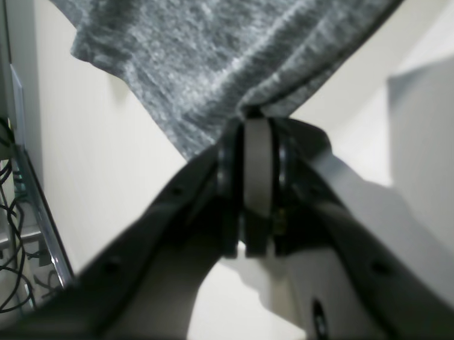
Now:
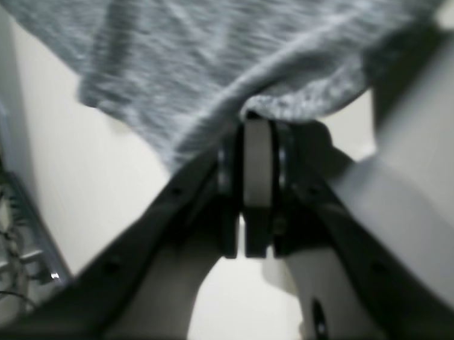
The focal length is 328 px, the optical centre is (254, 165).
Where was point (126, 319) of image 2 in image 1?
on the gripper
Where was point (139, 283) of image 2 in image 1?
on the gripper
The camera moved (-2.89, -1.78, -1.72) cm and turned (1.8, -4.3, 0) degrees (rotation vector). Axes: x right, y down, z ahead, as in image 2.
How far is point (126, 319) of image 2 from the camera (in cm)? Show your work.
In image 1: it moves with the camera, so can't triangulate
Depth by eye ≈ 5.5 cm
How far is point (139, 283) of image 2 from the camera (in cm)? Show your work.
In image 1: it moves with the camera, so can't triangulate
Depth by eye ≈ 5.9 cm
